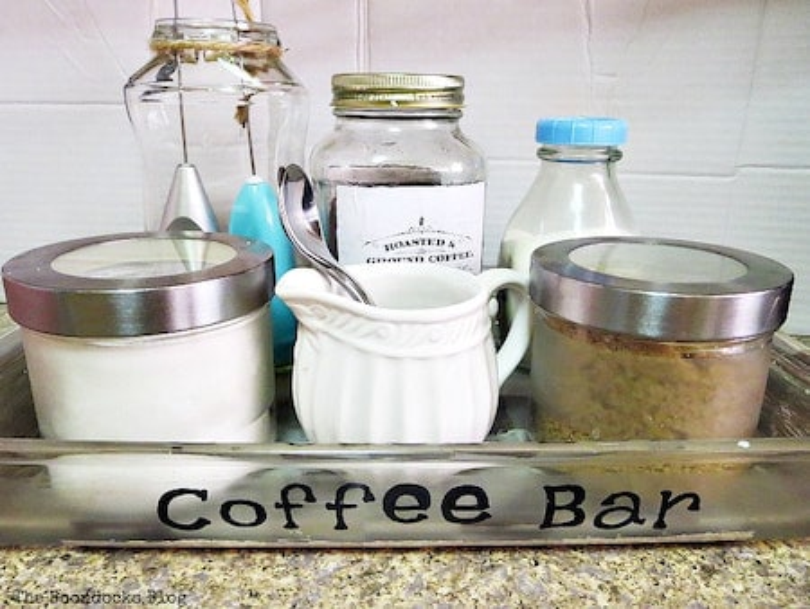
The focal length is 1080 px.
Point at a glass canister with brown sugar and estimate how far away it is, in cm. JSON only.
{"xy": [652, 337], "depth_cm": 42.0}
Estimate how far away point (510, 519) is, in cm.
40.8
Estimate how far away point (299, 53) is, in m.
0.614
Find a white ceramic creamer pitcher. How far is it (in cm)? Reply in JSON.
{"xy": [400, 354], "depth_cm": 42.3}
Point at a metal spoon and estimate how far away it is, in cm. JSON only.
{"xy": [310, 229], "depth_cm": 48.1}
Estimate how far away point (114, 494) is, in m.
0.405
